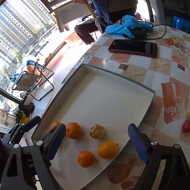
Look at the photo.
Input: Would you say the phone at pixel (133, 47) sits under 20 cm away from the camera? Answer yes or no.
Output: no
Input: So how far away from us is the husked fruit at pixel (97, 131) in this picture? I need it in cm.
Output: 15.6
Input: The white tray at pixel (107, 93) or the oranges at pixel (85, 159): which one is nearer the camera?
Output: oranges
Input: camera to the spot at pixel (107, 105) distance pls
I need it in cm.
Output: 19.8
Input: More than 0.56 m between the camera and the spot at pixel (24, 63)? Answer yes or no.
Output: yes
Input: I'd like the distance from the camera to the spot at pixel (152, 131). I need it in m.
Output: 0.135
